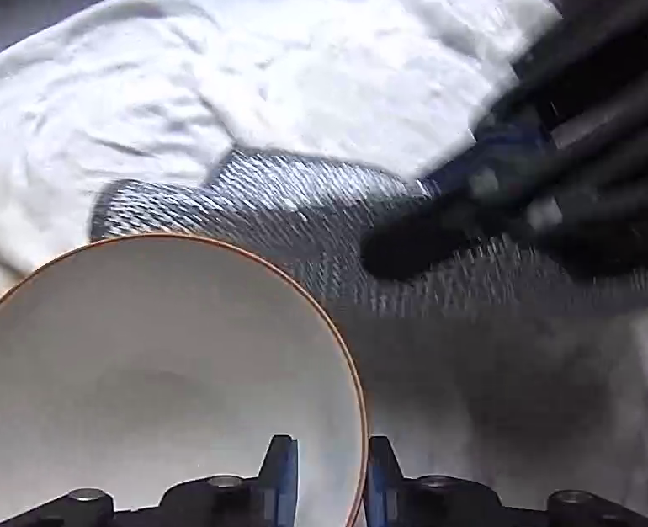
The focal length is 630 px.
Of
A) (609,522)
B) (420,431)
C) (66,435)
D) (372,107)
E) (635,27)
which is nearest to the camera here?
(609,522)

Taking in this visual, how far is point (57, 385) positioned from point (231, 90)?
167mm

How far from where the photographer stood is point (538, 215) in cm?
12.2

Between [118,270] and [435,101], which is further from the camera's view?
[435,101]

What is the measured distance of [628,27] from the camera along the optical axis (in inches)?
5.34

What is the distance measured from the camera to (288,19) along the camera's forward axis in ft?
1.008

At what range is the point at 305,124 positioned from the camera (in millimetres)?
272

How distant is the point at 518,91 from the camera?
0.515 feet

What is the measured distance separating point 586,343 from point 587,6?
12.8 centimetres

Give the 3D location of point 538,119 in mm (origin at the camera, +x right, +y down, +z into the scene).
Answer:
(56, -38, 156)

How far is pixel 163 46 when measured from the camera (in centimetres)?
29.5

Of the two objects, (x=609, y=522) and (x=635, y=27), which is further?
(x=635, y=27)

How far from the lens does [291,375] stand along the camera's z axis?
0.164 m

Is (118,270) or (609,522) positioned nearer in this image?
(609,522)

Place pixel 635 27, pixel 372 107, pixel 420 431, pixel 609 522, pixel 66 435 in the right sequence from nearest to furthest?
pixel 609 522
pixel 635 27
pixel 66 435
pixel 420 431
pixel 372 107

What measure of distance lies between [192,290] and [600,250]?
0.107 metres

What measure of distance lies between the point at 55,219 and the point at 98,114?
5.8cm

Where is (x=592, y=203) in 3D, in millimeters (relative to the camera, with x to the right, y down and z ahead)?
(50, -12, 111)

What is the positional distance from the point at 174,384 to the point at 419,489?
0.092 meters

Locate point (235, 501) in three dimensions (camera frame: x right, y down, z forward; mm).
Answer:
(-15, 41, 102)

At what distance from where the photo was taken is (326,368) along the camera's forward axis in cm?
15.6

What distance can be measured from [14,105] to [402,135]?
0.186m

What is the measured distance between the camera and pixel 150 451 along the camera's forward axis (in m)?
0.173
